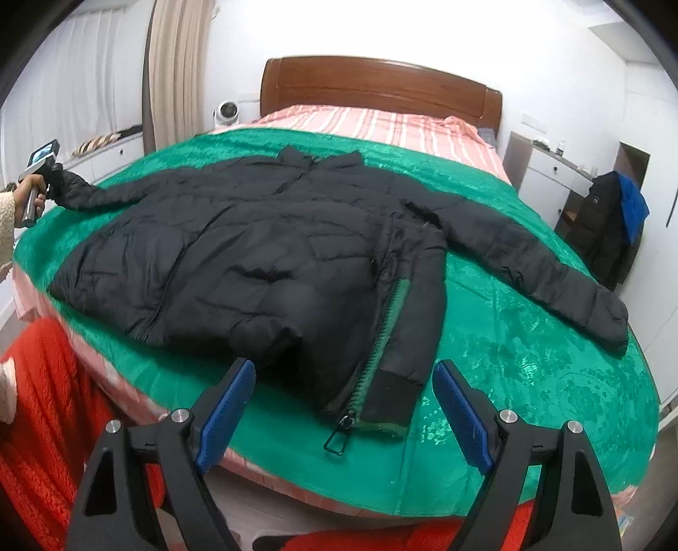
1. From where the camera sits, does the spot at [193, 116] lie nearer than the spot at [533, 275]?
no
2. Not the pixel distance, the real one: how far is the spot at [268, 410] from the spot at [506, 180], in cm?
157.5
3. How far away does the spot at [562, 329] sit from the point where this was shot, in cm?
26.0
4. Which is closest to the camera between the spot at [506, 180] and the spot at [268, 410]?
spot at [268, 410]
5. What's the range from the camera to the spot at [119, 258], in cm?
23.1
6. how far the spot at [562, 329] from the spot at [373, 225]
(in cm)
29.5
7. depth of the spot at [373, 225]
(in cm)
26.5
